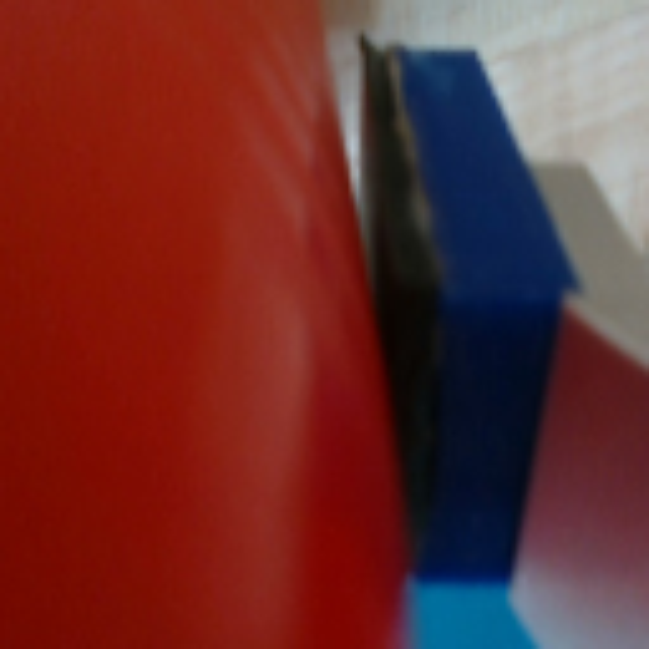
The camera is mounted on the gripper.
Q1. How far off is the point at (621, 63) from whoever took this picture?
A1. 33.9 centimetres

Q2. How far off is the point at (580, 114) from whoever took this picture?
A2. 34.5 centimetres

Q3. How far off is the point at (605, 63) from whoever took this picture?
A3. 33.8 centimetres

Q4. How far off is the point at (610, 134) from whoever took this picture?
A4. 35.1 centimetres

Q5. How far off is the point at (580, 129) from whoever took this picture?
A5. 34.8 centimetres

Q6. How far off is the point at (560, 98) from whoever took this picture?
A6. 34.0 centimetres

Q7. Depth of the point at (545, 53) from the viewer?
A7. 33.2 centimetres

